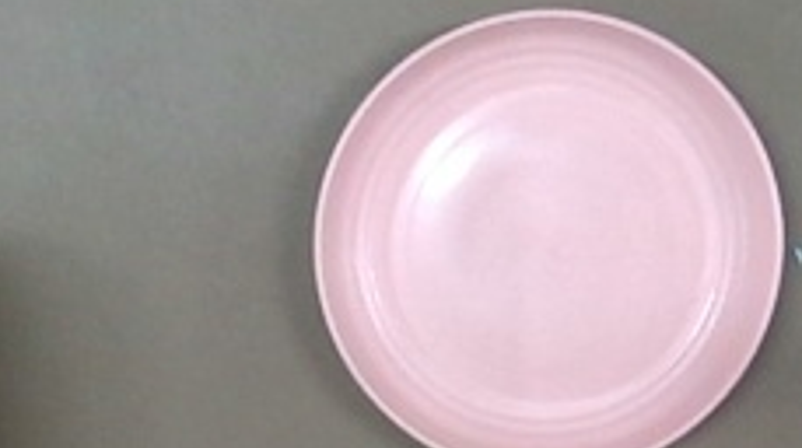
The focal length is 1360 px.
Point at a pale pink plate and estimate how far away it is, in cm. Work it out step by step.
Position in the image: (555, 246)
Opposite edges: (313, 245), (786, 245)
Size in the image = 786 - 313 = 473 px
True size: about 20.5 cm
Distance from the camera = focal length * true size / size in the image = 1360 * 20.5 / 473 = 58.9 cm
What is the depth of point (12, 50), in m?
0.593
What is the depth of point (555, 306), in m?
0.604
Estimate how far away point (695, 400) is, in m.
0.599
